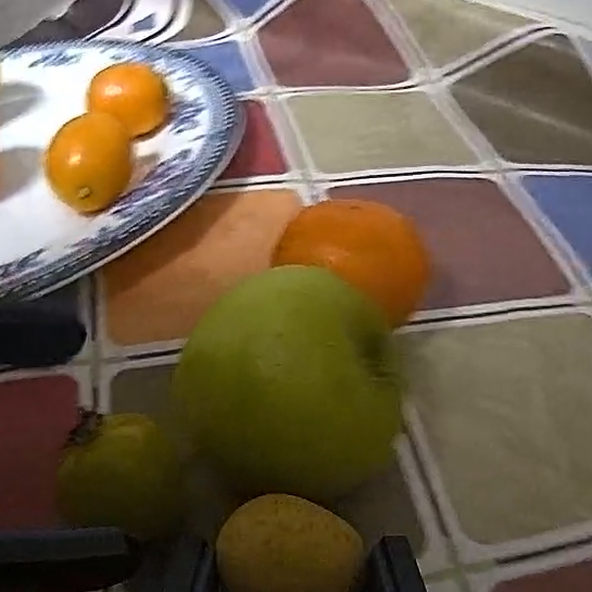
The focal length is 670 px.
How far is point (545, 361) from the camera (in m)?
0.181
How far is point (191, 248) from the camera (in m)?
0.211
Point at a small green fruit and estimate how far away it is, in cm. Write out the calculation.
Location: (122, 474)
Edge pixels: (60, 459), (183, 486)
Span in pixels = sqrt((183 - 60)^2 + (486 - 459)^2) = 126 px
Real span ≈ 2.6 cm
Distance from the camera = focal length * real span / span in pixels = 670 * 2.6 / 126 = 13.8 cm
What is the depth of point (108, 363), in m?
0.178
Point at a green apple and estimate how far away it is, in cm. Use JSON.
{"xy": [285, 380], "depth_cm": 12.4}
